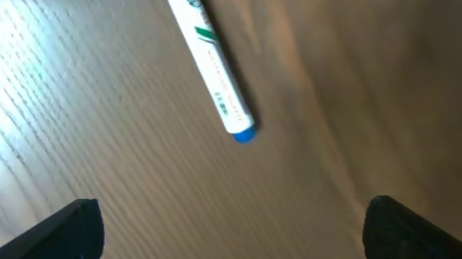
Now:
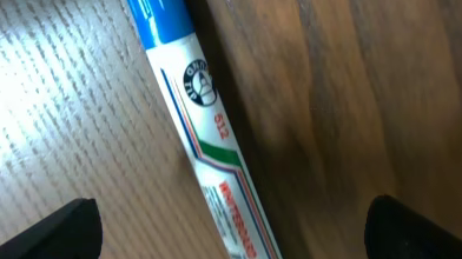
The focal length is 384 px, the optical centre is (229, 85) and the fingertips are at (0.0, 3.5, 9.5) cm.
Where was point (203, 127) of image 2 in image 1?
[195, 18]
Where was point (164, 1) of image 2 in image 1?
out of view
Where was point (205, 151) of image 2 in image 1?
[197, 31]
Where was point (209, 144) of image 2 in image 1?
[199, 27]
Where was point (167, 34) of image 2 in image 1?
out of view
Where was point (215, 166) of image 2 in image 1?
[203, 39]
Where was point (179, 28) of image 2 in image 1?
out of view
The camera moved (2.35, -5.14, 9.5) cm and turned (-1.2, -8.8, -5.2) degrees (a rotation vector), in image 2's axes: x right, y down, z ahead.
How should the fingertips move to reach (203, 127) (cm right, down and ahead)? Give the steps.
In image 1: (195, 18)
Lens distortion: small
Corrected for the turn = (195, 18) rotated by (1.2, 8.8, 5.2) degrees = (261, 10)
Parallax in y = 10 - 127 = -117 px
Pixels from centre = 10 - 85 = -75 px
Depth = (focal length * move down - pixels from centre * move ahead) / parallax = (384 * (-5.14) - (-75) * 9.5) / (-117) = (-1973.76 - (-712.5)) / (-117) = -1261.26 / (-117) = 10.8 cm
Right of the camera = (x - centre x) * depth / focal length = (203 - 229) * 10.8 / 384 = -0.7 cm
Down from the camera = (y - centre y) * depth / focal length = (127 - 85) * 10.8 / 384 = 1.2 cm
From the fingertips = (right, down, depth) - fingertips = (-0.7, 1.2, 10.8) - (0.0, 3.5, 9.5) = (-0.7, -2.3, 1.3) cm
Between the fingers? no
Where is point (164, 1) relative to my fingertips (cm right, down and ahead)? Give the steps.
In image 1: out of view, so can't triangulate
Depth ~ 10.2 cm
Right of the camera = (x - centre x) * depth / focal length = (164 - 229) * 10.2 / 384 = -1.7 cm
Down from the camera = (y - centre y) * depth / focal length = (1 - 85) * 10.2 / 384 = -2.2 cm
From the fingertips = (right, down, depth) - fingertips = (-1.7, -2.2, 10.2) - (0.0, 3.5, 9.5) = (-1.7, -5.7, 0.7) cm
Between the fingers? no
